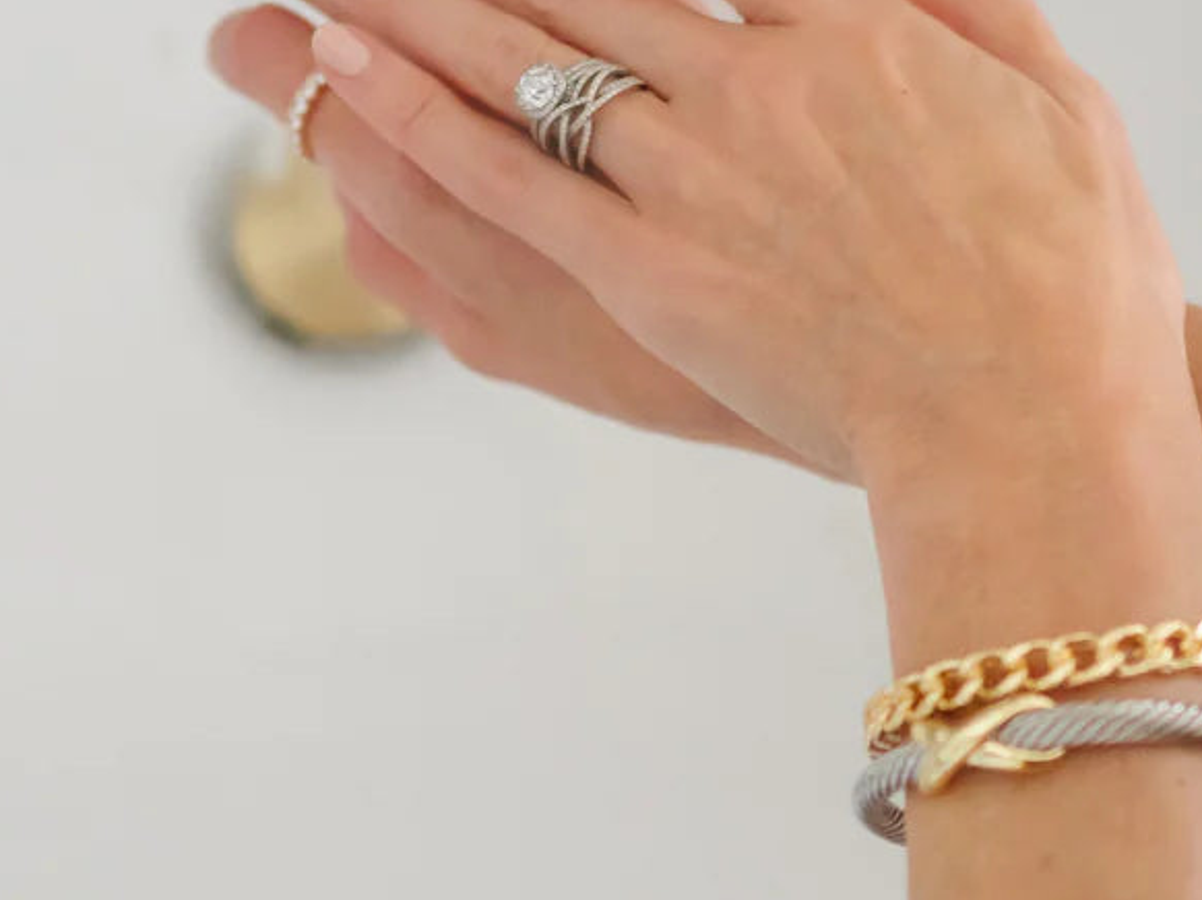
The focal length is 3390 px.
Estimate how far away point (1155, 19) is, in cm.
68.1
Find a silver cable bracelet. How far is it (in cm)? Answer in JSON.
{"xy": [1064, 737], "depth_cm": 48.4}
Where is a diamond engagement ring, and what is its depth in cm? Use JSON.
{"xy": [571, 104], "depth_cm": 56.3}
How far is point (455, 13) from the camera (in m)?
0.578
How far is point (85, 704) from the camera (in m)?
0.595
